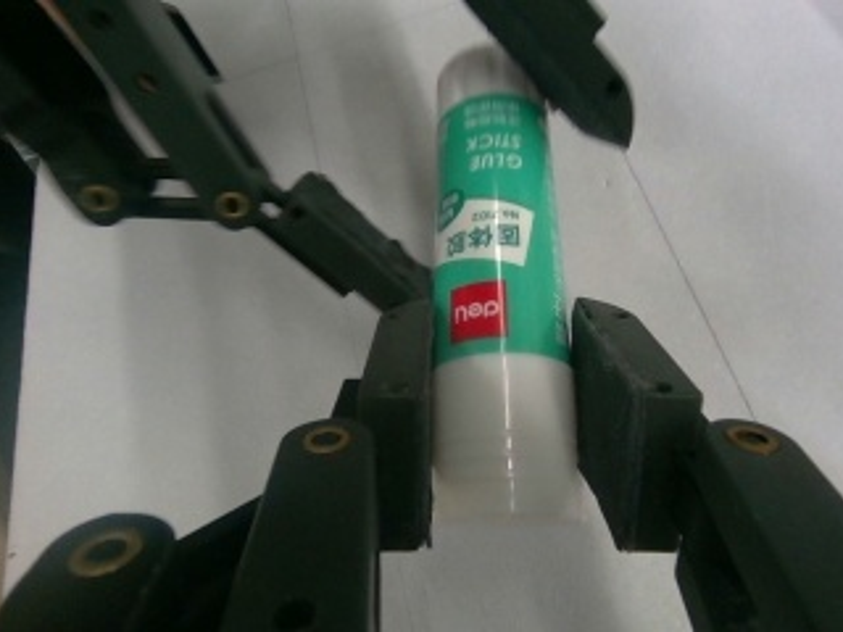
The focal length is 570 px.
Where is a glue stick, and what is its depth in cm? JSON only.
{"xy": [504, 451], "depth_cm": 7.8}
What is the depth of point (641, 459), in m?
0.07
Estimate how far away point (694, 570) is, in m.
0.07
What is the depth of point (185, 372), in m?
0.17
